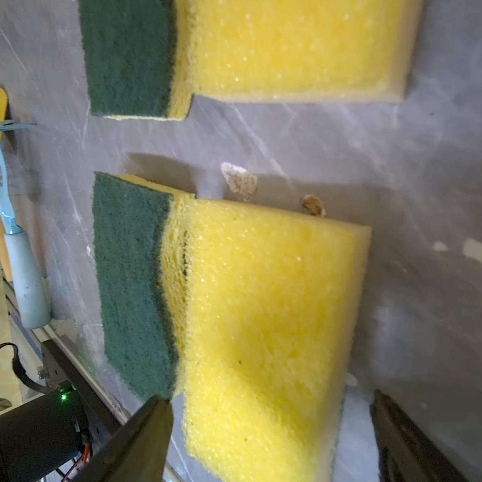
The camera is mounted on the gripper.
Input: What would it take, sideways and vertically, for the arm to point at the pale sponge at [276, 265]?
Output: Right: 0.3 centimetres, up: 4.4 centimetres.
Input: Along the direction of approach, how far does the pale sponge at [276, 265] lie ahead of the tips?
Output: 1.6 centimetres.
